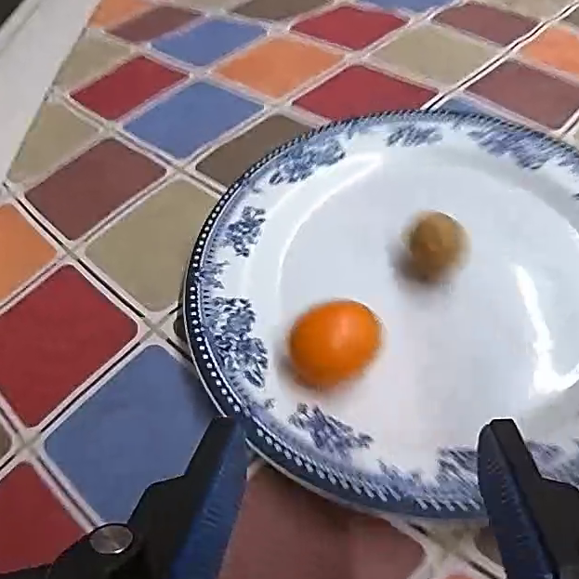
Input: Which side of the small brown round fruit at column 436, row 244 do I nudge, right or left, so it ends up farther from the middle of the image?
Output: Left
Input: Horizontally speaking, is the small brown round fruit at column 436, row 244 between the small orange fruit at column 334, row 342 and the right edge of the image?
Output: Yes
